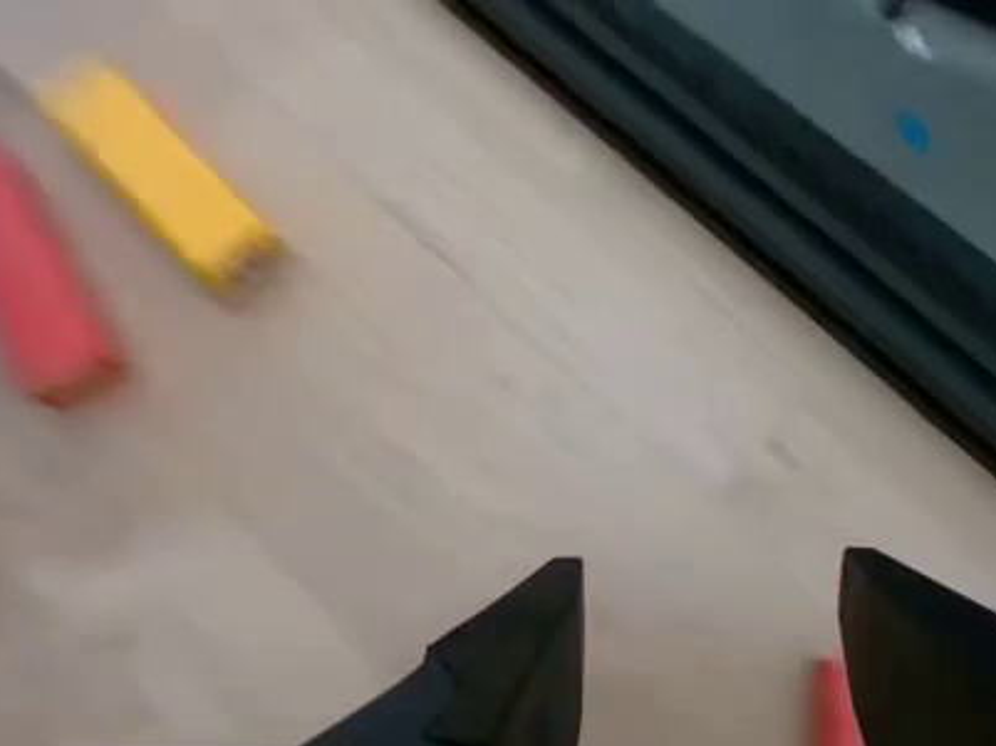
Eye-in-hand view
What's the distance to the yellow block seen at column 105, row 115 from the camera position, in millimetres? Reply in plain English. Along the camera's viewing axis, the yellow block seen at column 105, row 115 is 220 millimetres out.
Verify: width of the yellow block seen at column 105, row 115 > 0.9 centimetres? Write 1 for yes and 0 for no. 1
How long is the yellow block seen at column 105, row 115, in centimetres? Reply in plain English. Based on the photo, the length of the yellow block seen at column 105, row 115 is estimated at 7.6 centimetres.
